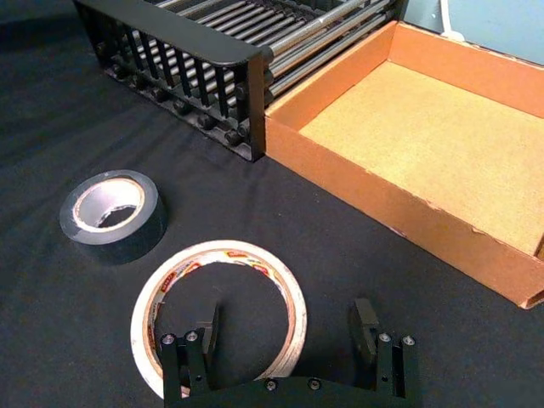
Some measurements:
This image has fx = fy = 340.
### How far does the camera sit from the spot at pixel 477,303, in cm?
19.1

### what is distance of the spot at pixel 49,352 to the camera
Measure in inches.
6.9

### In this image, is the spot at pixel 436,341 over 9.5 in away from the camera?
No.

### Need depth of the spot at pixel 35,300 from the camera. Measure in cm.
19.4

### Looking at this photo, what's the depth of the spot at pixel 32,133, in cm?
28.8

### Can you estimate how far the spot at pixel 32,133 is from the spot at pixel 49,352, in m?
0.202

